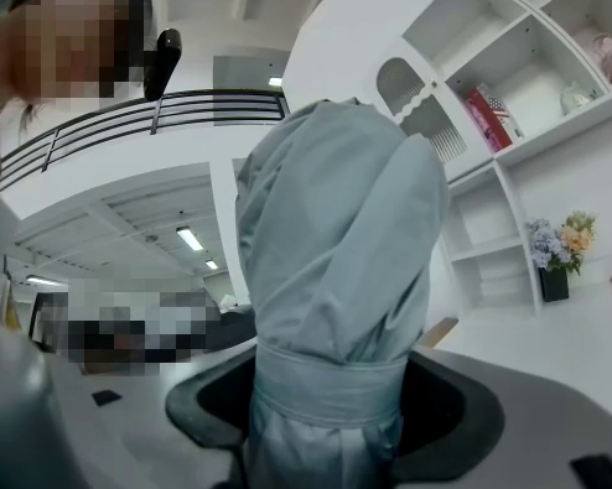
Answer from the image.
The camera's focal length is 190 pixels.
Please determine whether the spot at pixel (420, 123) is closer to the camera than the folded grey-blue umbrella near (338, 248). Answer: No.
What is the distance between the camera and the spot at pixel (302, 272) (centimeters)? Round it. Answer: 7 cm.
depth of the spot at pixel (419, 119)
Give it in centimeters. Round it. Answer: 52 cm.
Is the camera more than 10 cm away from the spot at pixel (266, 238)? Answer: No.
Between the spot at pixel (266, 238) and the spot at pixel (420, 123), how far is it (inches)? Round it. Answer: 29 in.
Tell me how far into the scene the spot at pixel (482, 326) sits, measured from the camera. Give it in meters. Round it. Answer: 0.42 m.
